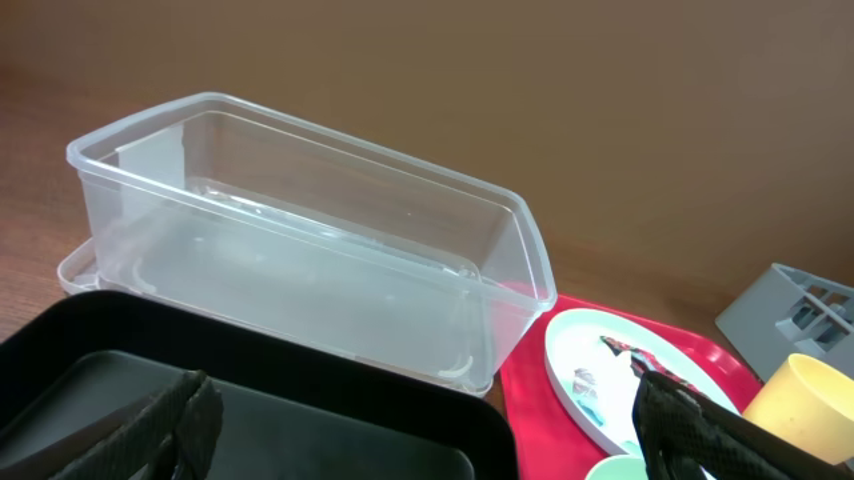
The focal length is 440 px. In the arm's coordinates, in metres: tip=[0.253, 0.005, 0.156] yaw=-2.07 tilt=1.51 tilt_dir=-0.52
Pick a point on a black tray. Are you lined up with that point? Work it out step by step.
Black tray: pixel (268, 414)
Going straight down, the gripper lands: below the picture
Offset right in the picture: about -0.044 m
Offset up in the picture: about 0.107 m
Picture right, in the arm's axes = (cos(yaw), sin(yaw)) = (cos(-2.07), sin(-2.07)) = (-0.479, -0.878)
Picture up, in the arm's axes = (-sin(yaw), cos(yaw)) = (0.878, -0.479)
Move = offset right * picture right + offset up * picture up = -0.044 * (-0.479, -0.878) + 0.107 * (0.878, -0.479) = (0.115, -0.013) m
Target = tip + move = (0.253, 0.005) + (0.115, -0.013) = (0.368, -0.008) m
Length of the move = sqrt(0.115^2 + (-0.013)^2) = 0.116 m
Lined up (within 0.02 m)? 0.116 >= 0.02, so no
